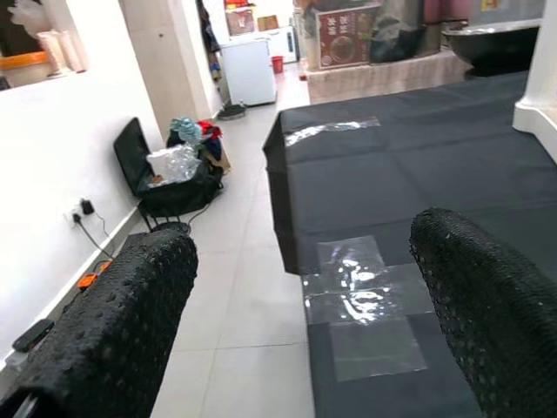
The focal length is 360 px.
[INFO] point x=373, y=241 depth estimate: 13.0in
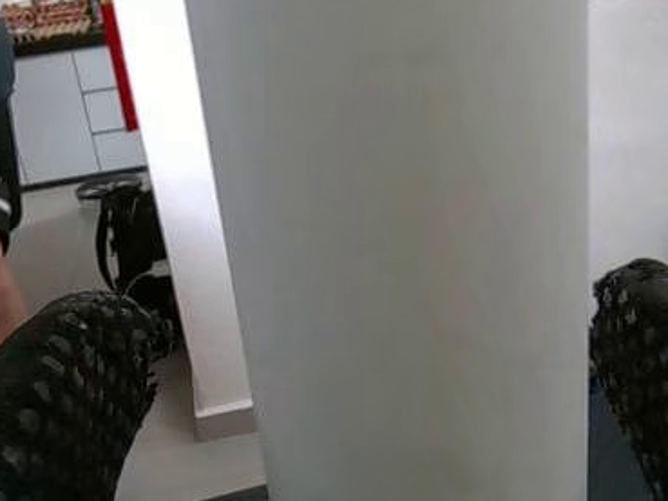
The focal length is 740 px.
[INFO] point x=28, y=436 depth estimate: 2.6in
